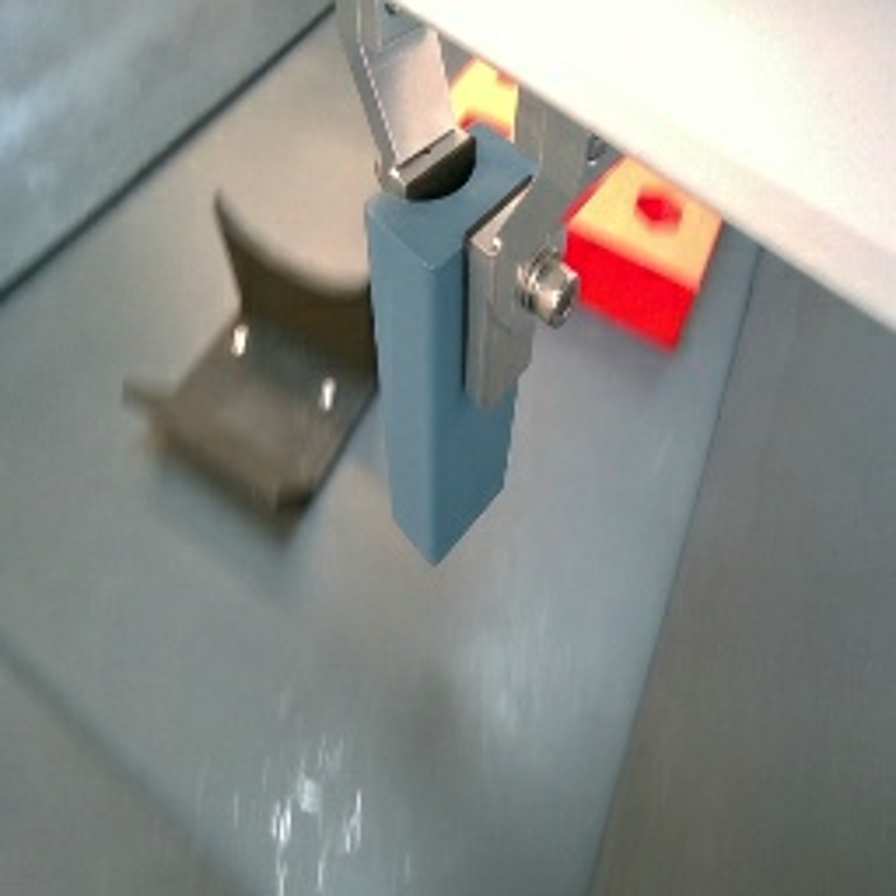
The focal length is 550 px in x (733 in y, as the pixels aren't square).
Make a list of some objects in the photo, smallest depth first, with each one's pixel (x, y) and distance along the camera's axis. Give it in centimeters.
- dark curved metal bracket: [271, 404], 36.3 cm
- red block with hole: [638, 246], 36.8 cm

